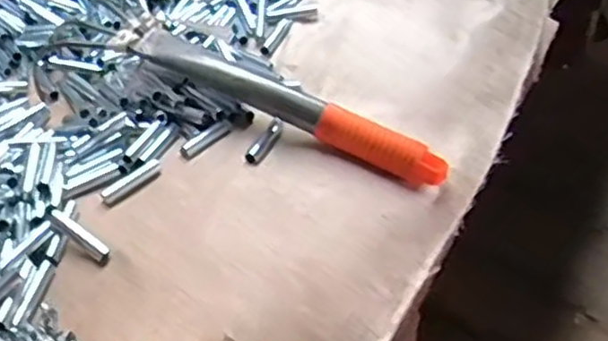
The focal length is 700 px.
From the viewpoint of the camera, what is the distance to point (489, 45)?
0.593 meters

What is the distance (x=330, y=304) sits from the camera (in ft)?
1.344

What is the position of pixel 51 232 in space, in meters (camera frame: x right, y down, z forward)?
(-0.159, 0.040, 0.425)

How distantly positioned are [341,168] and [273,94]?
0.225 ft

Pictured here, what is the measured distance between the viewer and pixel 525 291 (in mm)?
1046

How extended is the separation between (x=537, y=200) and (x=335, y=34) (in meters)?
0.649

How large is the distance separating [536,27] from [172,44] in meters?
0.315

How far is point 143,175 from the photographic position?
1.536 feet

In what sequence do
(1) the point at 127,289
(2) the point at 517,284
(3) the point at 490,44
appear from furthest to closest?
(2) the point at 517,284, (3) the point at 490,44, (1) the point at 127,289

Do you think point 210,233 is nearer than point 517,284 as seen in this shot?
Yes

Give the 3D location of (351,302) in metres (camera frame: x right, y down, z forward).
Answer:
(0.025, 0.075, 0.417)

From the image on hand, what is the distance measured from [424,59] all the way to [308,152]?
146 mm

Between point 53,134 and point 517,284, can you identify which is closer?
point 53,134

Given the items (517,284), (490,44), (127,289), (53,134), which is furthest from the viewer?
(517,284)

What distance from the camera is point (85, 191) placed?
1.497 ft

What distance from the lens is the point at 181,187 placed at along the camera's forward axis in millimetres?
465

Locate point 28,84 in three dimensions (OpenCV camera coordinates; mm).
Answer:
(-230, -71, 551)

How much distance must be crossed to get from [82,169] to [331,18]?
27.1 centimetres

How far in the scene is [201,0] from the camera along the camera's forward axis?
2.034 feet

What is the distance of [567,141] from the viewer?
1245mm

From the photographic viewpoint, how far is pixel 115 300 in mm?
402

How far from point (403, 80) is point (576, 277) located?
636 mm

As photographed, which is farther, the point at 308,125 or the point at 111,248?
the point at 308,125
